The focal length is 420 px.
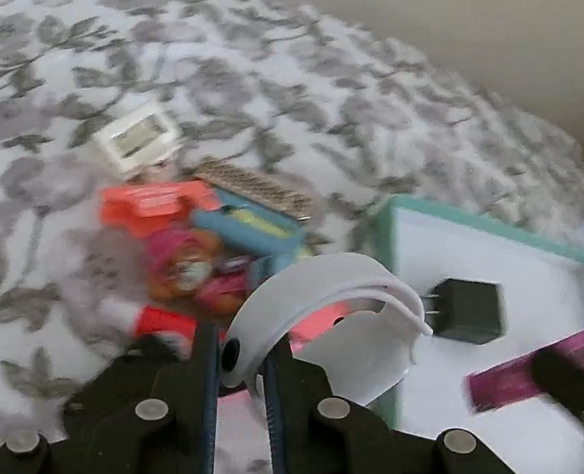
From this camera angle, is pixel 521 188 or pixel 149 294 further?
pixel 521 188

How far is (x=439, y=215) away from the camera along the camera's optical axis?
0.316m

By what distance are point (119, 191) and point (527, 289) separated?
356 mm

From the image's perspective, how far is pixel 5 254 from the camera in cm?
20.8

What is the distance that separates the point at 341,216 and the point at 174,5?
0.274m

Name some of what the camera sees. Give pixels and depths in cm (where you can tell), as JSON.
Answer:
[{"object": "tube", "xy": [502, 386], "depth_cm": 15.4}, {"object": "blue toy", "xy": [250, 229], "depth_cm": 25.1}, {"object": "black charger", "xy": [473, 311], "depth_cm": 27.4}, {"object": "comb", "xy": [261, 182], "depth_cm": 27.9}, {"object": "teal-rimmed white tray", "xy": [392, 226], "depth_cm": 28.3}, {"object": "curved white plastic band", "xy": [321, 294]}]

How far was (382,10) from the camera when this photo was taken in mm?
464

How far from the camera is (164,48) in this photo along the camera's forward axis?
32.2 cm

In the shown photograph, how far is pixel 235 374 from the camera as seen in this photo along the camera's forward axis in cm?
10.7

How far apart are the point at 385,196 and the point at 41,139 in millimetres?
268

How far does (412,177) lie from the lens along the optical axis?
0.354m

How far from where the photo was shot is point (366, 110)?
37.5 cm

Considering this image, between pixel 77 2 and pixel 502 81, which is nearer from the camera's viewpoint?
pixel 77 2

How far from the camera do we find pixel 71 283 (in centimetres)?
21.8

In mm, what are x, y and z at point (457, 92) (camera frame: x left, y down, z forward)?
(-206, -172, 457)

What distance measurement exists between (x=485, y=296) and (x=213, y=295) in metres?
0.197

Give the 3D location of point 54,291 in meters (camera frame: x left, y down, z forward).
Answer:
(0.137, 0.033, 0.211)

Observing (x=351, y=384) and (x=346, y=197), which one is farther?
(x=346, y=197)
